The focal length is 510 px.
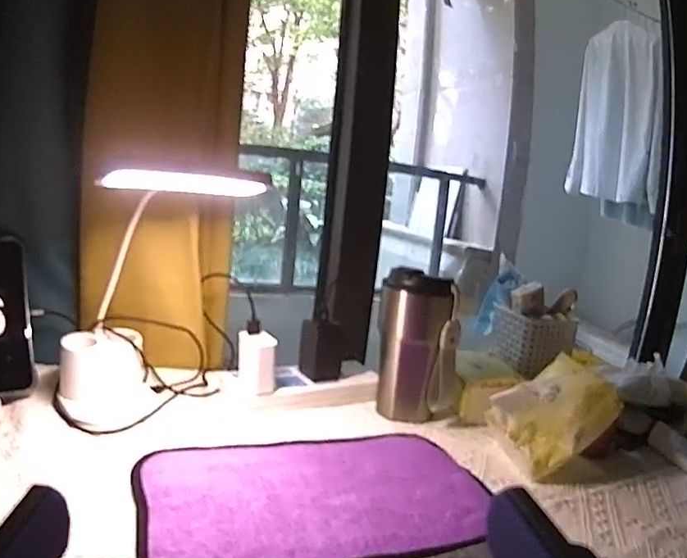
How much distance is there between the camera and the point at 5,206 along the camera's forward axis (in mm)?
470

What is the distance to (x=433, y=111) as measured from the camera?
2872 millimetres

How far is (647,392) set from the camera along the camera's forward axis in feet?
1.74

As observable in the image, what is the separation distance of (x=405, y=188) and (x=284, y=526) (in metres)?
2.44

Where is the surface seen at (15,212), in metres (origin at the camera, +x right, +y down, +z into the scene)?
(-0.361, -0.087, 0.477)

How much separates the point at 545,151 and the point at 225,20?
2264 millimetres

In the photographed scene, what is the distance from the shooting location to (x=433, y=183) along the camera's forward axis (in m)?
2.46

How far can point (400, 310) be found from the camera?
53.2 centimetres

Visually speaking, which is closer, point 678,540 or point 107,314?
point 678,540

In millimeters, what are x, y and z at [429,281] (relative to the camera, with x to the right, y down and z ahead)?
(90, 1, 524)

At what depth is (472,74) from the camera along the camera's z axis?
8.321 ft

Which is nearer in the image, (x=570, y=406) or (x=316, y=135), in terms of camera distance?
(x=570, y=406)

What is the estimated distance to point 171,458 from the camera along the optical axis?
1.319 feet

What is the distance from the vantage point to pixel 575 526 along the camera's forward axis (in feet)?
1.20

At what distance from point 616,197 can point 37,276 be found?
76.38 inches

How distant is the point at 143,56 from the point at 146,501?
0.43 m

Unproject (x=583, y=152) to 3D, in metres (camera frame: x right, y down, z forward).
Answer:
(1.007, -0.549, 1.894)

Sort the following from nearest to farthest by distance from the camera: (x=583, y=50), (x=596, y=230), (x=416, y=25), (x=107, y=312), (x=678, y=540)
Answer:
1. (x=678, y=540)
2. (x=107, y=312)
3. (x=583, y=50)
4. (x=596, y=230)
5. (x=416, y=25)

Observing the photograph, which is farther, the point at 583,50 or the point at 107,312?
the point at 583,50

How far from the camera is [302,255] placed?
90.53 inches

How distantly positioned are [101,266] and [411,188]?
7.292 feet

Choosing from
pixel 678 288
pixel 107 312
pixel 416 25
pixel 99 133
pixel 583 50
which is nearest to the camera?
pixel 99 133

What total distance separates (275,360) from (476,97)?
7.914ft
